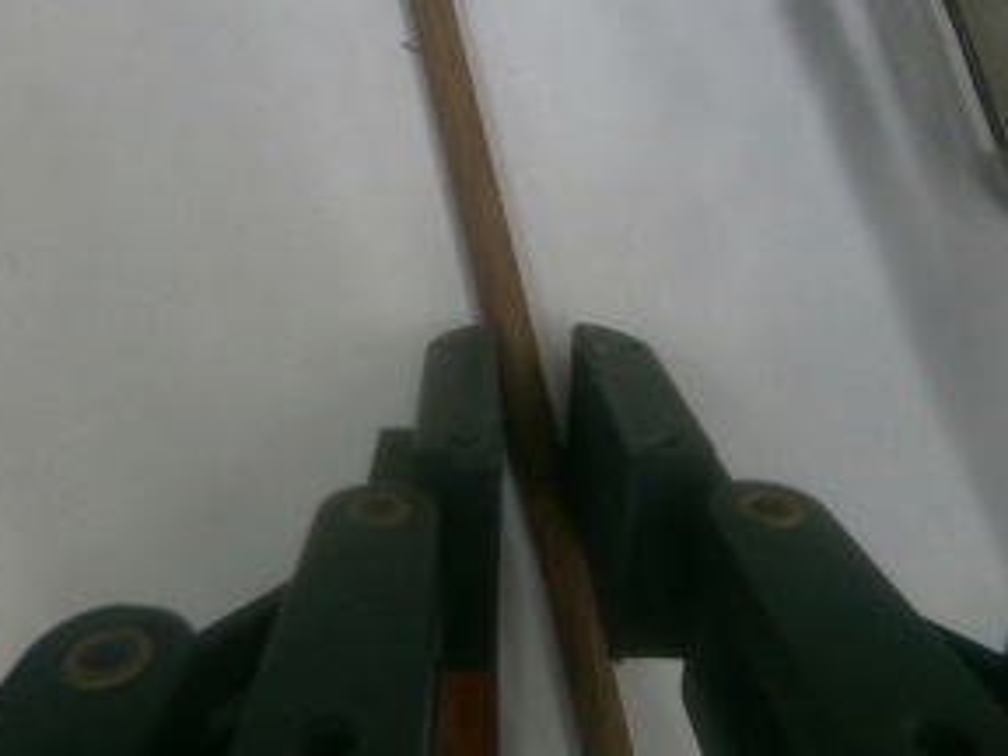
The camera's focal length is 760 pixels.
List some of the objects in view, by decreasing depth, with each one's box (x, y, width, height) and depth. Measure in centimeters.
1. round metal object: [346, 490, 67, 38], 7.2 cm
2. round metal object: [738, 490, 70, 38], 7.0 cm
3. round metal object: [60, 626, 94, 64], 6.0 cm

